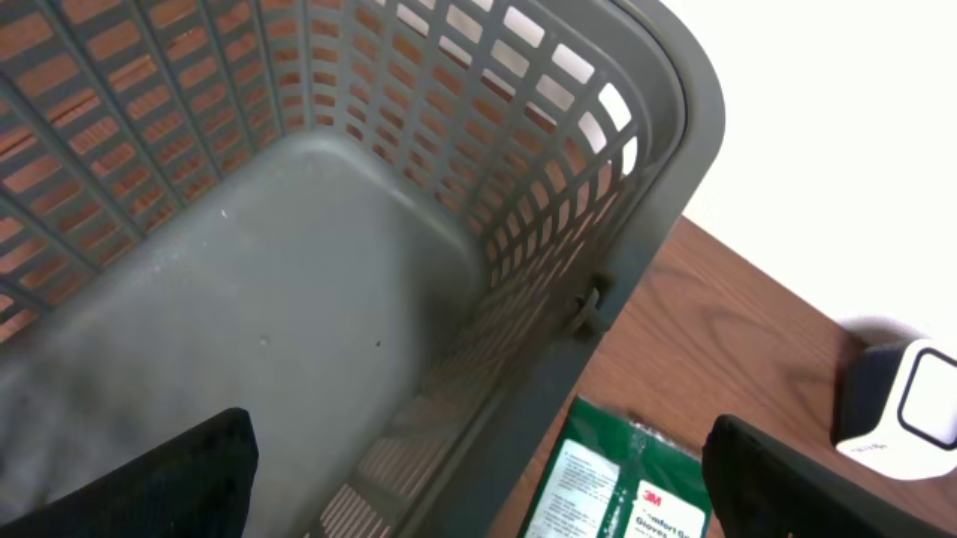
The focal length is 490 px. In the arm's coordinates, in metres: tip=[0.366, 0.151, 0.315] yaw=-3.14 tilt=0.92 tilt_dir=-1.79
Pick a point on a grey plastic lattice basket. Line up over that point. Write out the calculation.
Grey plastic lattice basket: pixel (437, 156)
Where the gripper would land: (365, 476)
Error right in the picture ≈ 0.027 m
Error up in the picture ≈ 0.248 m
Picture right, in the arm's axes = (cos(yaw), sin(yaw)) = (cos(-3.14), sin(-3.14)) = (-1.000, -0.002)
Picture up, in the arm's axes = (-sin(yaw), cos(yaw)) = (0.002, -1.000)
Move = error right · picture right + error up · picture up = 0.027 · (-1.000, -0.002) + 0.248 · (0.002, -1.000) = (-0.027, -0.248) m
New position = tip + move = (0.366, 0.151) + (-0.027, -0.248) = (0.339, -0.097) m
Length of the move = √((-0.027)² + (-0.248)²) = 0.249 m
Lined up to begin with (within 0.02 m)? 0.249 ≥ 0.02, so no
